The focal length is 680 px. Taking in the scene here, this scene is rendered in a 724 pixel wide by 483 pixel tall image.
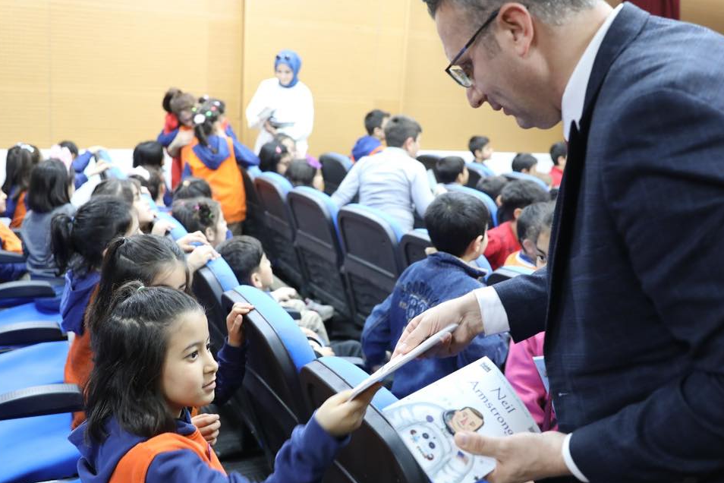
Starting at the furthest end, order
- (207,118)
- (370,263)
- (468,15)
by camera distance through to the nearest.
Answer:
1. (207,118)
2. (370,263)
3. (468,15)

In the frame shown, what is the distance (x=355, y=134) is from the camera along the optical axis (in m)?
7.60

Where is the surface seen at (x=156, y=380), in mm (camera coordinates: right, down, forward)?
(-378, 254, 1250)

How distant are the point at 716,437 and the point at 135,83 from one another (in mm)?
6548

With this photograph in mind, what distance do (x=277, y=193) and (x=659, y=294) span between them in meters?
3.50

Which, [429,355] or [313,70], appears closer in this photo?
[429,355]

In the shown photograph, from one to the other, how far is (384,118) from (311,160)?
4.63 feet

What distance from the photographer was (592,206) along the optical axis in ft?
2.50

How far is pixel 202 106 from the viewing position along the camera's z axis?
16.0ft

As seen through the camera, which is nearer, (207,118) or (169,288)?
(169,288)

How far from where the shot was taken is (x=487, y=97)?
95cm

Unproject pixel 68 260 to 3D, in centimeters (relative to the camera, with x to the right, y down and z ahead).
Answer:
(-107, 7, 248)

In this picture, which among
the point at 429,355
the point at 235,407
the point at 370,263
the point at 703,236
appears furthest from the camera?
the point at 370,263

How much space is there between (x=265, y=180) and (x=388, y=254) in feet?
5.00

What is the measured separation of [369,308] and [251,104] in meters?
3.44

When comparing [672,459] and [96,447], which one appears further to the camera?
[96,447]

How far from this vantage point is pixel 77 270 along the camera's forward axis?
2196 millimetres

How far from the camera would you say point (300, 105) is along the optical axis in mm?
6319

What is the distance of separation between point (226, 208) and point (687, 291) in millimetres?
4129

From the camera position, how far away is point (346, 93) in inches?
293

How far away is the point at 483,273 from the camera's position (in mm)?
2057

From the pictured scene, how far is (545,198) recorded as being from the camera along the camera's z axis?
3494 millimetres

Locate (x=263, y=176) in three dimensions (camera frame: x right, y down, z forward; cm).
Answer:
(-63, -41, 434)
